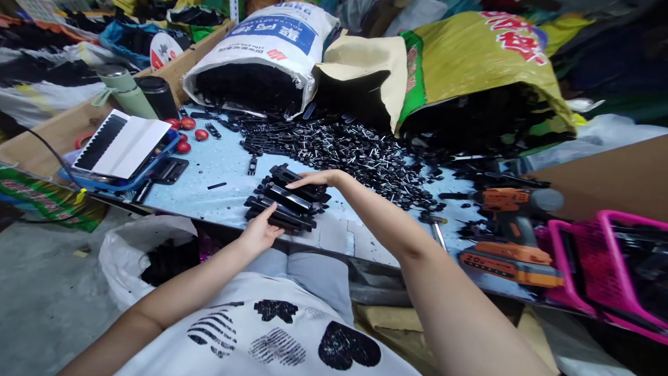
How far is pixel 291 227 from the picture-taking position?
0.41m

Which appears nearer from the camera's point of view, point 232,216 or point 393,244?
point 393,244

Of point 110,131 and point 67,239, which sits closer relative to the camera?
point 110,131

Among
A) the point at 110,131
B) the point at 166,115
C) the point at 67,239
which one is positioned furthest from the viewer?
the point at 67,239

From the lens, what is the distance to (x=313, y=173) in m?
0.41

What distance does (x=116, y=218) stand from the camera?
2.208 feet

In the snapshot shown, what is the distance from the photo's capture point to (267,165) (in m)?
0.51

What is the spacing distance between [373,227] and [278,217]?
7.36 inches

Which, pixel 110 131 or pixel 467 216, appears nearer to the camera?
pixel 110 131

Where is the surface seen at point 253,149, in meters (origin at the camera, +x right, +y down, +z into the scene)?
(-0.245, -0.161, 0.522)

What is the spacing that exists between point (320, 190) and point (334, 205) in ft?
0.40

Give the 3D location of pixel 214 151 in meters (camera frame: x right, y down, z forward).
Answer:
(-0.362, -0.152, 0.472)

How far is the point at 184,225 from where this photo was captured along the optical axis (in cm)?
58.9

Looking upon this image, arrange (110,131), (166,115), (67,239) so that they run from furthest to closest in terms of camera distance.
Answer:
(67,239) > (166,115) > (110,131)

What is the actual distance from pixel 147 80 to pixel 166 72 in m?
0.11

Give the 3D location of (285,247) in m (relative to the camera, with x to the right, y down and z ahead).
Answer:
(-0.134, 0.226, 0.504)

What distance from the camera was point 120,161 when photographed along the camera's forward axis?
10.24 inches

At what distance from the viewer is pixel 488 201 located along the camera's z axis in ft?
1.93

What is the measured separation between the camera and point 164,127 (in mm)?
319

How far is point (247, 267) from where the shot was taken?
38.0cm

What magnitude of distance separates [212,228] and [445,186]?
2.671ft

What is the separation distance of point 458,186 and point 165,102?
102.5 centimetres

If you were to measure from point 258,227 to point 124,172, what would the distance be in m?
0.34
